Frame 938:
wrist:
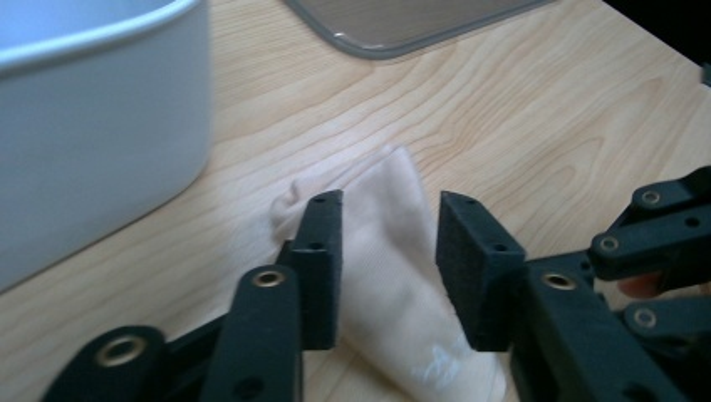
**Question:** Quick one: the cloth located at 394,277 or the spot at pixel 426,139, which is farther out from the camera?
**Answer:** The spot at pixel 426,139

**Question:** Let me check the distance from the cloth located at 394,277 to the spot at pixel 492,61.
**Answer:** 21.5 cm

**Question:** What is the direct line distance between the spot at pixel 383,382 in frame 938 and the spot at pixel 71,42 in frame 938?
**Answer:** 12.6 cm

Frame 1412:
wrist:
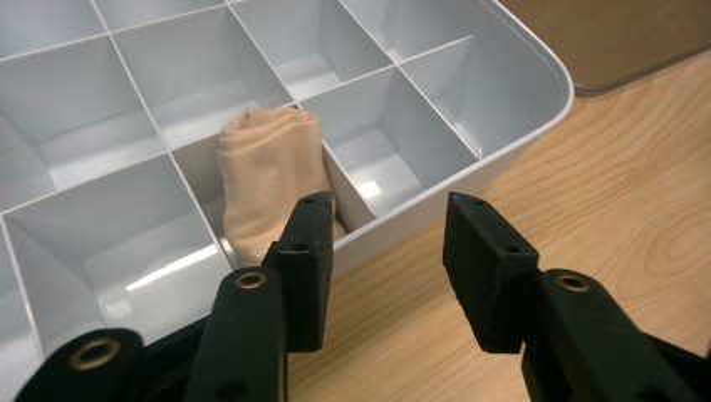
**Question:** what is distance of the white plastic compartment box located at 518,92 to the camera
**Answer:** 20.6 cm

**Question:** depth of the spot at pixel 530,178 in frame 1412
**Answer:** 24.7 cm

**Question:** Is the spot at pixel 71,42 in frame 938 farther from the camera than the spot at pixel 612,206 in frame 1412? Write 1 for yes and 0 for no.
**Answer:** 0

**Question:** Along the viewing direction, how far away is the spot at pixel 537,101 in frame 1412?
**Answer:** 19.4 cm

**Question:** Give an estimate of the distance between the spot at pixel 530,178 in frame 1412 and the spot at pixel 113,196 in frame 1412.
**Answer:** 24.2 cm

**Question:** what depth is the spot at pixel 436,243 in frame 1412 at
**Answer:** 21.5 cm

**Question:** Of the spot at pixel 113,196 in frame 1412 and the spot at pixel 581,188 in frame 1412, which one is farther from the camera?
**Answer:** The spot at pixel 581,188 in frame 1412

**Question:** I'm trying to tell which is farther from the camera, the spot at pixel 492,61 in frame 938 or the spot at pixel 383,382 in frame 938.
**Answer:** The spot at pixel 492,61 in frame 938

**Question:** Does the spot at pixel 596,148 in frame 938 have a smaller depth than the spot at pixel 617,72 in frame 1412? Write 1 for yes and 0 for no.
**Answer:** 1

